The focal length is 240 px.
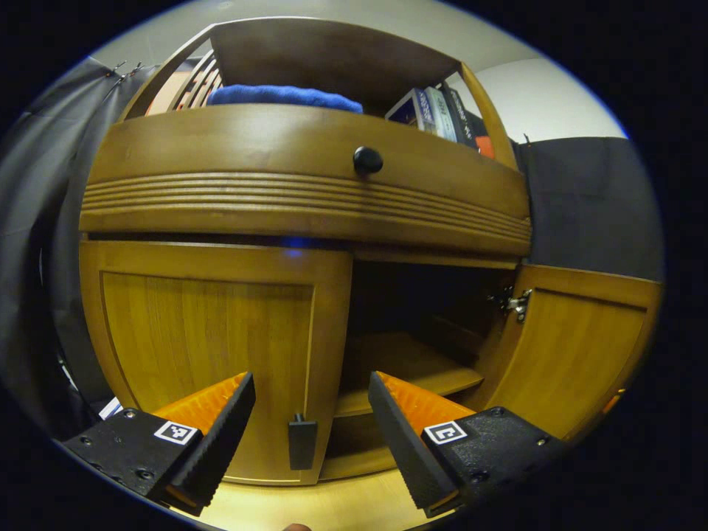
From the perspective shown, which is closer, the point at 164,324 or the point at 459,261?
the point at 164,324

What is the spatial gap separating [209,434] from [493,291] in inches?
15.56

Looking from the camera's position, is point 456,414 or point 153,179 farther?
point 153,179

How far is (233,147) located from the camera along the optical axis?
0.507ft

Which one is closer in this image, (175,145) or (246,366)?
(175,145)

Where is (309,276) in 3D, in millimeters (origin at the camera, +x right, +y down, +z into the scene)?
(-36, 10, 190)

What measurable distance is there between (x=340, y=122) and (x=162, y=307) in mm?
249

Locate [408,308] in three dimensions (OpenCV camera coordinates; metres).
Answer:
(0.140, 0.121, 0.572)

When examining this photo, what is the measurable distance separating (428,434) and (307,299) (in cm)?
15.4

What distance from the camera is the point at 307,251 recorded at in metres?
0.186

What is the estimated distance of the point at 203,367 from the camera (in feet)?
0.564

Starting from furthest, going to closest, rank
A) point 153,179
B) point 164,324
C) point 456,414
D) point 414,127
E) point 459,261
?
point 414,127 → point 459,261 → point 164,324 → point 153,179 → point 456,414

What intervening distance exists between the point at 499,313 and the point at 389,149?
1.003 feet

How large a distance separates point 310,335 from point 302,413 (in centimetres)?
12.1

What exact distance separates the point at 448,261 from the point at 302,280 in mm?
151

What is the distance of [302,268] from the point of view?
187mm

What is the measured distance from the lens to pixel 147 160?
0.126 m

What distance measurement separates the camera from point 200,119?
13.9 cm

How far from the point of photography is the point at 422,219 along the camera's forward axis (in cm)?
21.2

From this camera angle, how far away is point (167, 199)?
0.139 metres

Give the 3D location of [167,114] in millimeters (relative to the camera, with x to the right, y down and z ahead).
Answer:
(-166, -168, 124)

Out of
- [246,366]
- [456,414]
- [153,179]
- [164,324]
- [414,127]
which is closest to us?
[456,414]

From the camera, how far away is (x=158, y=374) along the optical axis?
15.5 centimetres
